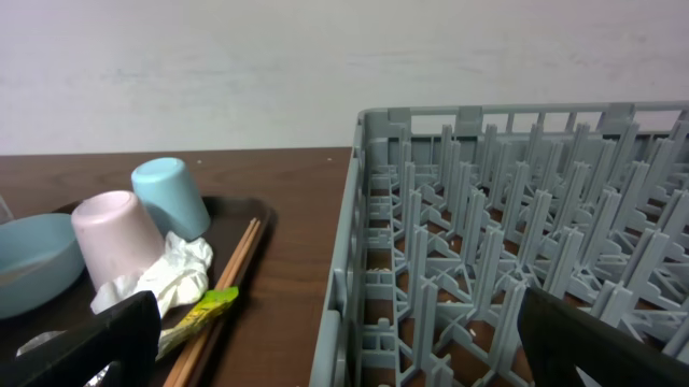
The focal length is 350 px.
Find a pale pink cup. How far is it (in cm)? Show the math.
Location: (118, 235)
Opposite edges: (101, 193), (132, 273)
Apparent size = sqrt((132 - 101)**2 + (273 - 193)**2) = 86 px
Physical size ~ 8.3 cm
Distance from the camera = focal length * physical size / apparent size = 350 * 8.3 / 86 = 33.8 cm
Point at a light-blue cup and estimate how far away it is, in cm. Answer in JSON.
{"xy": [164, 184], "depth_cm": 36.7}
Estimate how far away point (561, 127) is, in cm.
47.0
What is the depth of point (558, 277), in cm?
27.7
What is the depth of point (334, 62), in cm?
54.9
